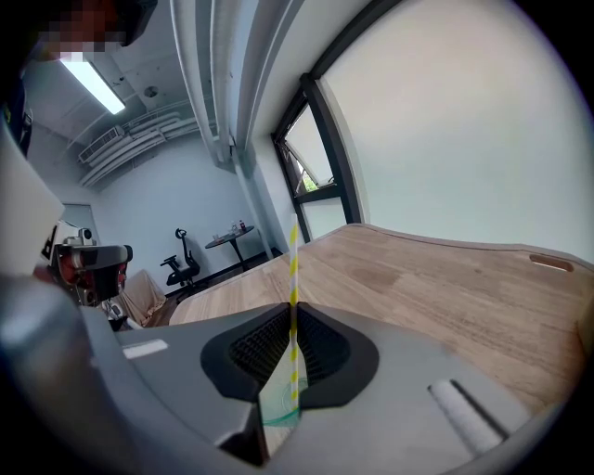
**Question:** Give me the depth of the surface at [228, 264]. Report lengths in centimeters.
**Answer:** 249.4 cm.

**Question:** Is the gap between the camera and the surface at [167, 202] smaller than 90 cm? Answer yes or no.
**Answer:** No.

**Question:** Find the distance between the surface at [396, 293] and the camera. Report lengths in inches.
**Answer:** 7.9 in.

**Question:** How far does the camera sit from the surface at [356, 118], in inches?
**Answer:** 26.0 in.

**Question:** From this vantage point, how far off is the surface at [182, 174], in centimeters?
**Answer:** 194.1 cm.

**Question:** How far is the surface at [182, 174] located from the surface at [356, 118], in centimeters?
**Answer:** 271.3 cm.

